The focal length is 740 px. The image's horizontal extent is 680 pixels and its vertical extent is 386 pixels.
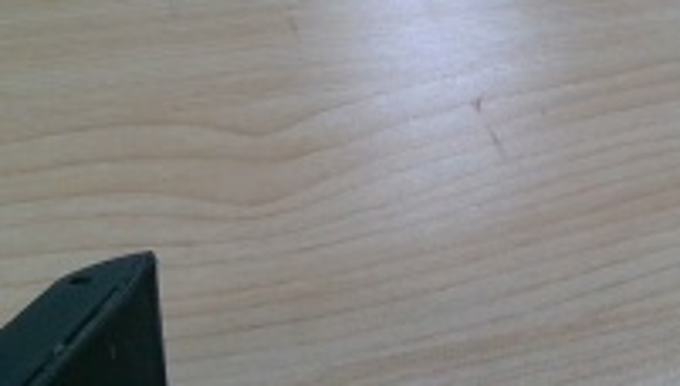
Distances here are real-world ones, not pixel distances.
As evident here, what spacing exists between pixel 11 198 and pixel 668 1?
197mm

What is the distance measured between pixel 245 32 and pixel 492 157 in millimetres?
90

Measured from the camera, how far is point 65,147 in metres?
0.19

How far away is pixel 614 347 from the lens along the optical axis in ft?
0.46

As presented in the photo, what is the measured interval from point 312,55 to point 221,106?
3.2 cm

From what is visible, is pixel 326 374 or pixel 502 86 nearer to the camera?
pixel 326 374

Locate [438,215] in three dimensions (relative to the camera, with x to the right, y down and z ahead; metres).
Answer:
(0.023, 0.005, 0.168)

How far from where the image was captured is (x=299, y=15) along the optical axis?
233 mm

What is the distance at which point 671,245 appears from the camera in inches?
6.18

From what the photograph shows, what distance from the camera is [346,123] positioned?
0.19 metres

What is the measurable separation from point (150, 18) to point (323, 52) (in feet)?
0.19

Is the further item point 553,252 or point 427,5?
point 427,5

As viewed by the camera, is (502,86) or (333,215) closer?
(333,215)

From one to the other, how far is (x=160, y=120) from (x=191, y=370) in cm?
7.9

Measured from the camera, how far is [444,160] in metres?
0.18

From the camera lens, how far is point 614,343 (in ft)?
0.46

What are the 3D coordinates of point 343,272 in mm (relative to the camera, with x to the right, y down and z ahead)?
(1, 17, 157)

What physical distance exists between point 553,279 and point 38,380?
11.0 centimetres

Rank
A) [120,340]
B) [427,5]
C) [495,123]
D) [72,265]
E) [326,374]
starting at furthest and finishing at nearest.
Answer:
[427,5] → [495,123] → [72,265] → [326,374] → [120,340]

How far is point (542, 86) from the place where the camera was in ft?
0.66

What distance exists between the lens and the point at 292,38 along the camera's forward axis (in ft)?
0.73

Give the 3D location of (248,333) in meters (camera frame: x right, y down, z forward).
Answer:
(-0.018, 0.028, 0.147)

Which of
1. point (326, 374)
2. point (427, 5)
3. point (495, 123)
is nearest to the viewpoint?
point (326, 374)
